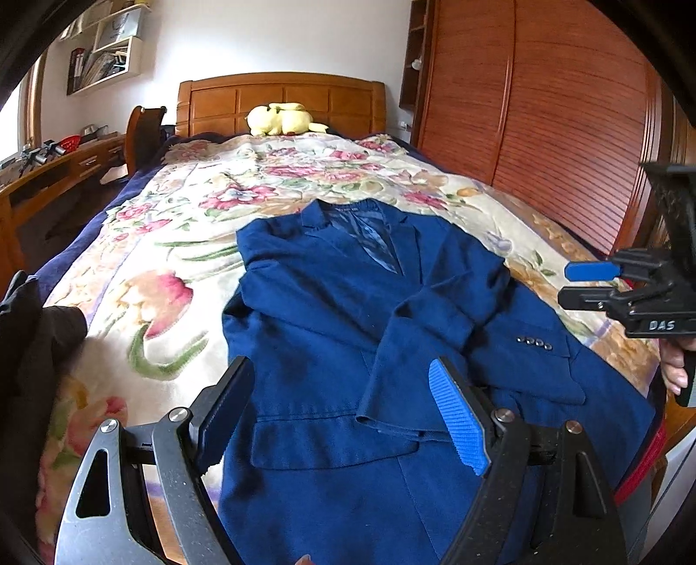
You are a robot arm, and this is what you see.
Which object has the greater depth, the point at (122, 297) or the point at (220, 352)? point at (122, 297)
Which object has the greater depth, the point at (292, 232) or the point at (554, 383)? point at (292, 232)
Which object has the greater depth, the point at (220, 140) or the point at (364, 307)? point at (220, 140)
